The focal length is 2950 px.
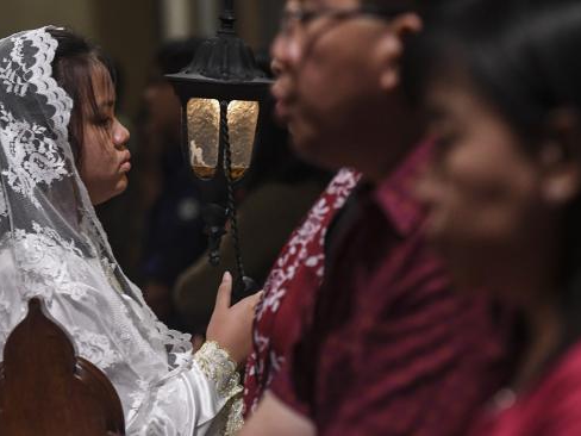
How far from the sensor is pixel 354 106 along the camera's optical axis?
3.91m

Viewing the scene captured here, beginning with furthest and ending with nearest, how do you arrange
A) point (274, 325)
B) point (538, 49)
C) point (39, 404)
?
point (39, 404), point (274, 325), point (538, 49)

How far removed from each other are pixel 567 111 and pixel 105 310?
331 cm

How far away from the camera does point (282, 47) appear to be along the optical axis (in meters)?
4.06

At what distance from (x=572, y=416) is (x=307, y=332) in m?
1.10

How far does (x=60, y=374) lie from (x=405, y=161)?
210 cm

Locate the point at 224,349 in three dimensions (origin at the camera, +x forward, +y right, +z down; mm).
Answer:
(6414, -144, 286)

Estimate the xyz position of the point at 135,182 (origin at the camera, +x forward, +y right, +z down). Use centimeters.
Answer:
(1436, -76, -17)

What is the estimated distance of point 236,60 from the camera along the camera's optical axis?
21.9ft

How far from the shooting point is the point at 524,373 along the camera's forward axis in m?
3.43

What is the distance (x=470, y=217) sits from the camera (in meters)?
3.29

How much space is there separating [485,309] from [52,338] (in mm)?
2269

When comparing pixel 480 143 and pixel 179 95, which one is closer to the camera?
pixel 480 143

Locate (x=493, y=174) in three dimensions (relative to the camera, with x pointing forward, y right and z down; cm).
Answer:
(324, 22, -5)

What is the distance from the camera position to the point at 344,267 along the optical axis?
4034 mm

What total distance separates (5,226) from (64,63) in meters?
0.42

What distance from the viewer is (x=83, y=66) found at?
6813 mm

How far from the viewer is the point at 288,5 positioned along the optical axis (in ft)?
13.6

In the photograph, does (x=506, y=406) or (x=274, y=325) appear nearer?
(x=506, y=406)

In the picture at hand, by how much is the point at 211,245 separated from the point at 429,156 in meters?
3.05

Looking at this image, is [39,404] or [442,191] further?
[39,404]

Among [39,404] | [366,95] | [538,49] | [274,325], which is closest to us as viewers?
[538,49]

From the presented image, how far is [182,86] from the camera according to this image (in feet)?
21.8
